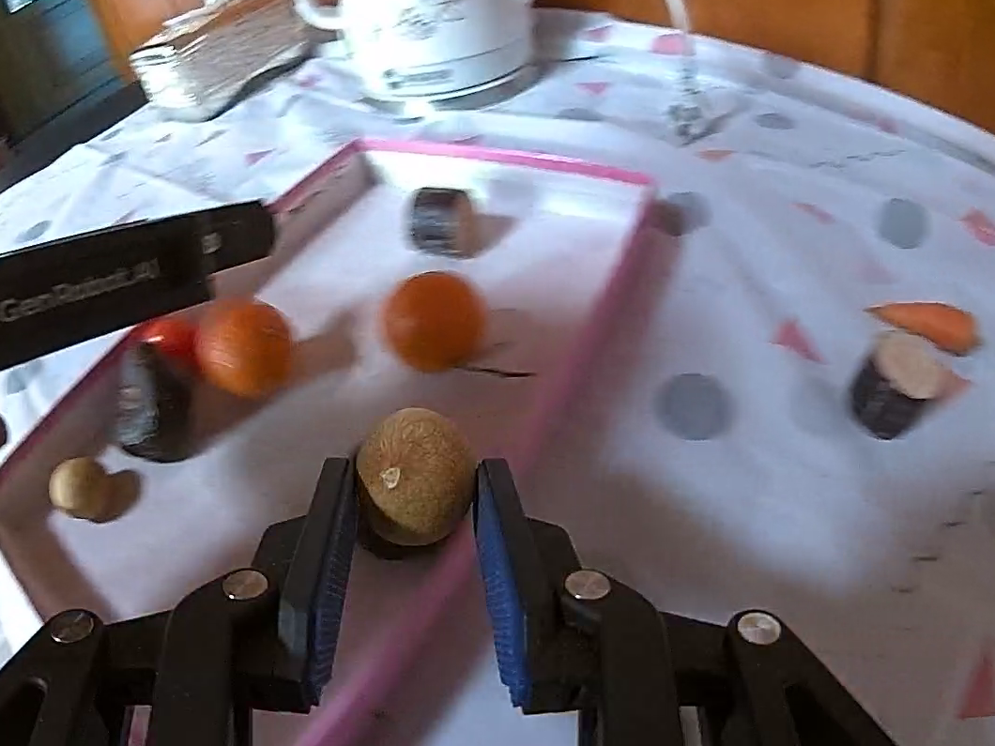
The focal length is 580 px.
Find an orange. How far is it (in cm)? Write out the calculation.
Location: (434, 314)
Edge pixels: (384, 337), (482, 305)
Size in pixels = sqrt((482 - 384)^2 + (337 - 305)^2) = 103 px
Actual size ≈ 3.8 cm
Distance = focal length * actual size / size in pixels = 580 * 3.8 / 103 = 21.4 cm
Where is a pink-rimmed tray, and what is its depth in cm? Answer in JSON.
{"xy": [548, 268], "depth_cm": 26.4}
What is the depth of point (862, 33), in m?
0.294
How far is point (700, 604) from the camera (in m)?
0.146
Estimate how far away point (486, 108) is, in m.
0.422
